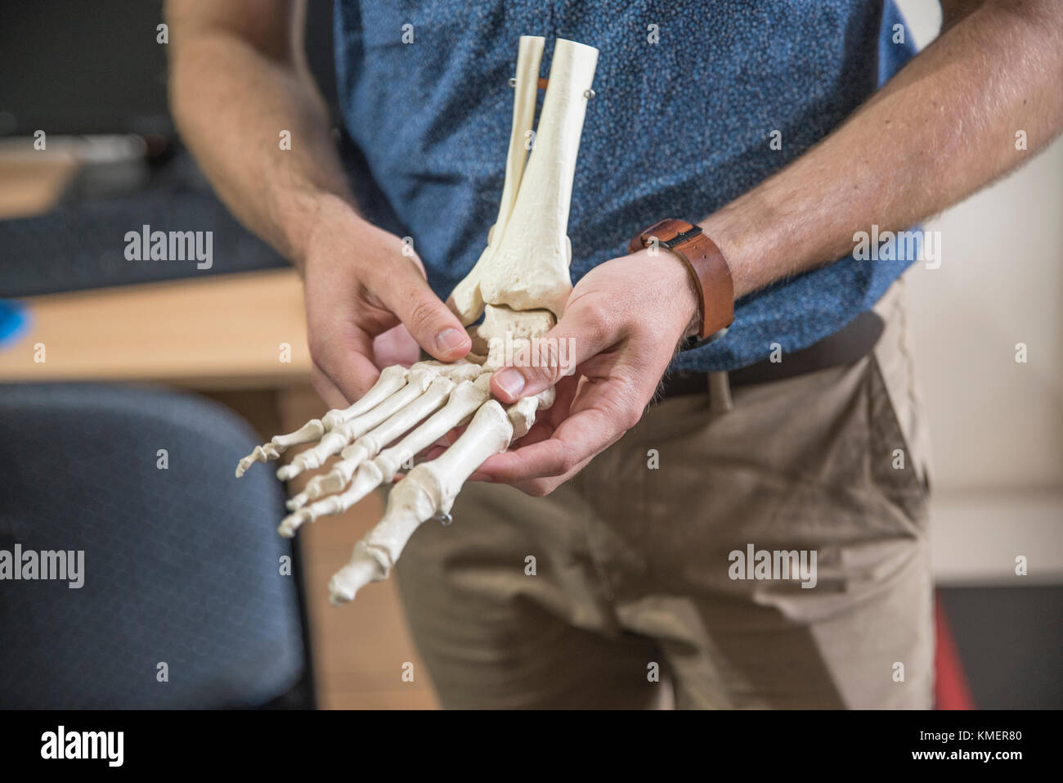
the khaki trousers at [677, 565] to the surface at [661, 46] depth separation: 0.120m
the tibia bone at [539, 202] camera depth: 0.683m
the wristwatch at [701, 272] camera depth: 0.652m
